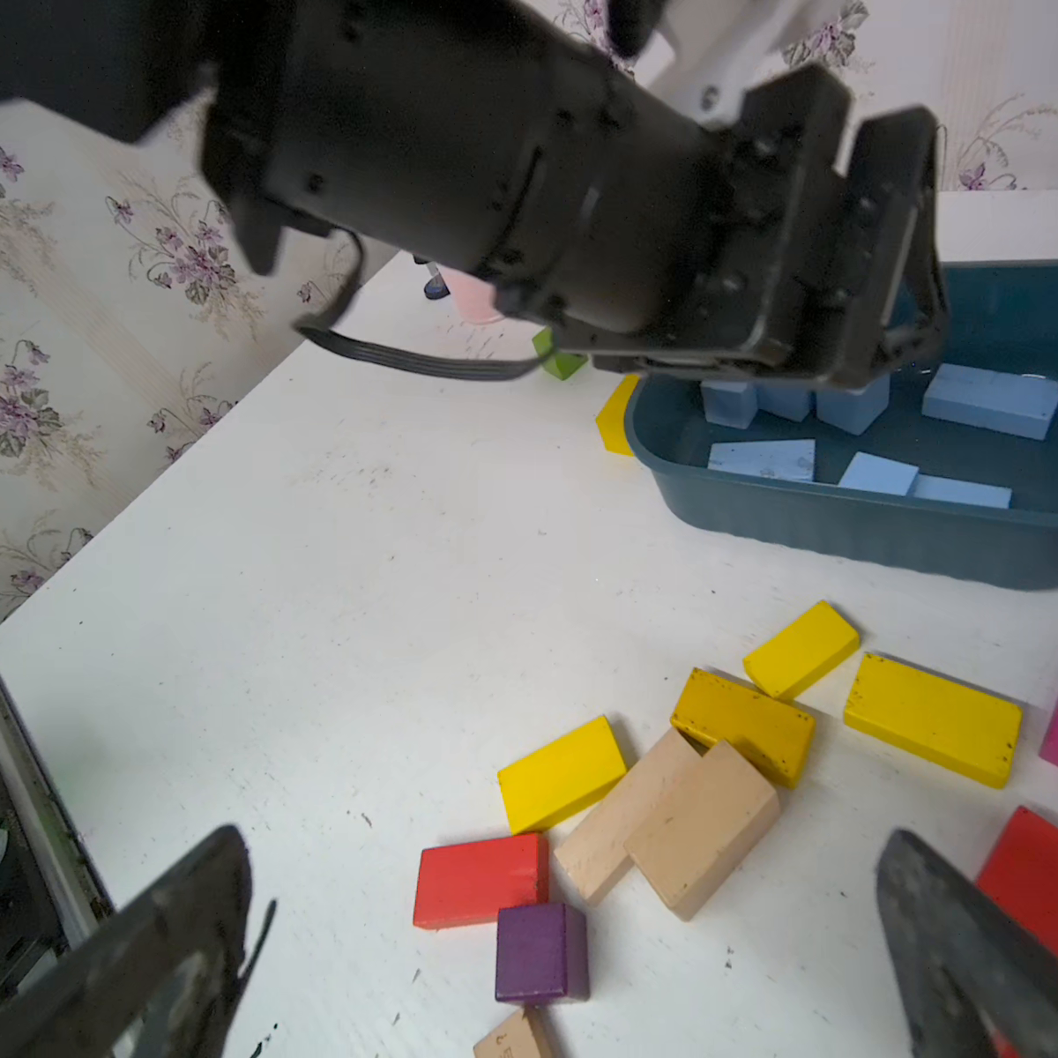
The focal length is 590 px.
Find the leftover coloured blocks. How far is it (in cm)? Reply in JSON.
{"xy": [930, 718], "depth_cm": 24.9}
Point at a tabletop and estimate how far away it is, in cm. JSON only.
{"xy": [358, 596], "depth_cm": 42.4}
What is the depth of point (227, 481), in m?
0.58
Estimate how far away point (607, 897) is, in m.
0.26
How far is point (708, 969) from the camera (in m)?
0.23
